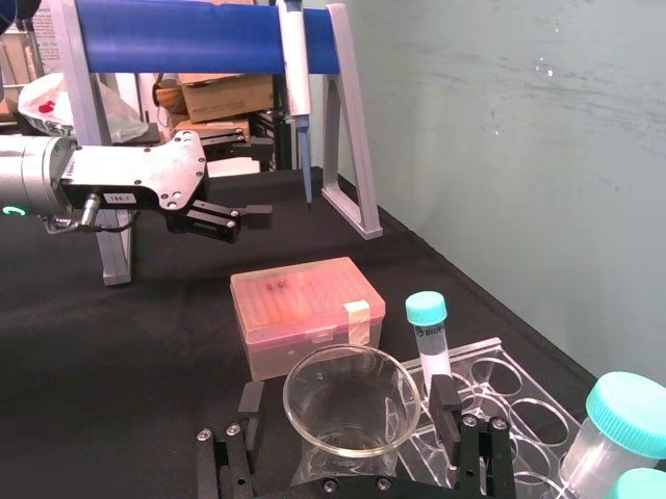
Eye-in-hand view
point [53, 179] camera distance (centimetres)	28.1
point [518, 226] depth estimate (centimetres)	74.3
farther from viewpoint point [224, 51] vs point [386, 206]	point [386, 206]
depth to point [155, 442] (centimetres)	28.0
point [270, 46] to point [224, 51] straight line (centimetres)	5.0
measured distance point [386, 206] to point [155, 442] (centimetres)	97.0
